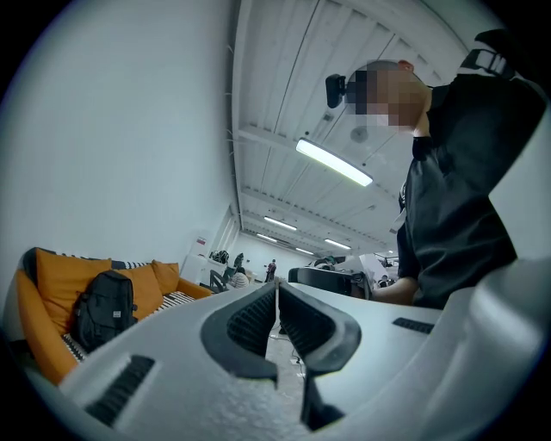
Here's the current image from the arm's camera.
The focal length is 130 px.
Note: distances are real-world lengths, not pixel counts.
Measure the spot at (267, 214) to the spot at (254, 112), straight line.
10.6 feet.
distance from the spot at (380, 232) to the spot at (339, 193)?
7.4 feet.
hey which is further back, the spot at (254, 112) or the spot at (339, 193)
The spot at (339, 193).
